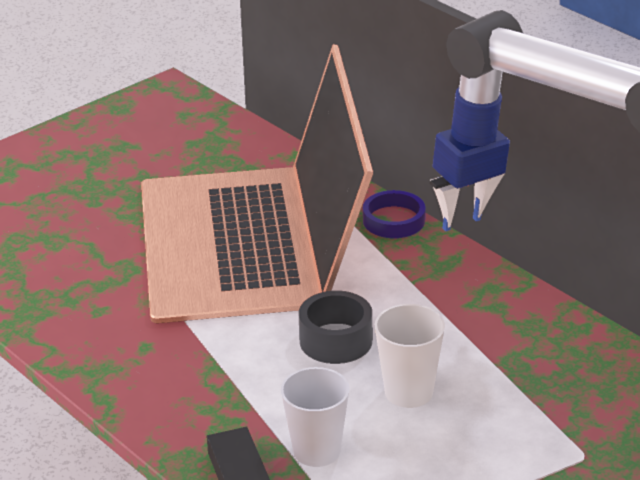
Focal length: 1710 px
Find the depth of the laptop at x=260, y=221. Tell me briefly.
Around 2.51 metres.

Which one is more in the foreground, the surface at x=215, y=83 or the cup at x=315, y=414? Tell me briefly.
Looks like the cup at x=315, y=414.

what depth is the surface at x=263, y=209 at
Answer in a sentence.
It's 2.54 metres away.

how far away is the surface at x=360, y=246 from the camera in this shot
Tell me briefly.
Depth: 2.48 metres.

